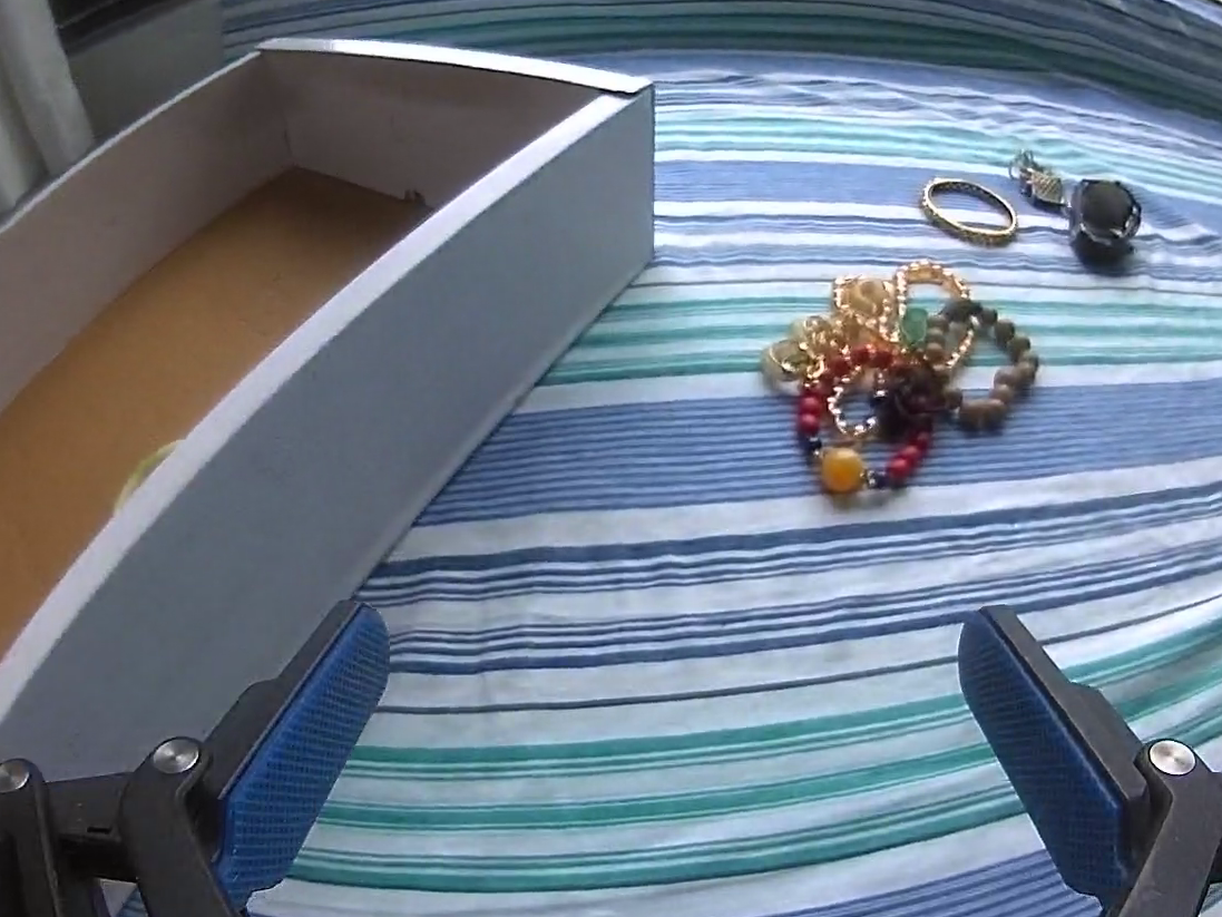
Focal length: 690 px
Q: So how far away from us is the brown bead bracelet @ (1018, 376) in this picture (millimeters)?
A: 299 mm
